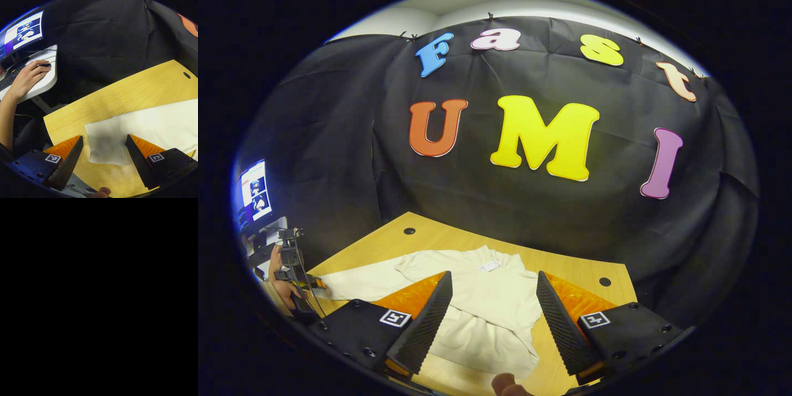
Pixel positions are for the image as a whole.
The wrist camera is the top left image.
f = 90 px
Q1. How far does the spot at column 181, row 108 lie from the point of view of this shot?
a: 109 mm
b: 245 mm
c: 163 mm
d: 72 mm
A1. c

Q2. How far does the spot at column 104, row 168 lie from the point of view of this shot?
a: 65 mm
b: 113 mm
A2. b

Q3. How far does the spot at column 83, row 91 lie from the point of view of this shot?
a: 2112 mm
b: 4314 mm
c: 1034 mm
A3. c

Q4. How far does the table at column 128, row 93 lie from the point of view of this shot?
a: 207 mm
b: 367 mm
A4. a

Q5. How far does the ribbed knit cuff at column 106, row 148 lie from the point of view of this shot?
a: 79 mm
b: 136 mm
c: 235 mm
A5. b

Q6. How far does the spot at column 34, row 90 lie from the point of view of this shot?
a: 155 mm
b: 236 mm
A6. b

Q7. The spot at column 126, row 93 further away than the garment at column 158, row 123?
a: No
b: Yes
A7. b

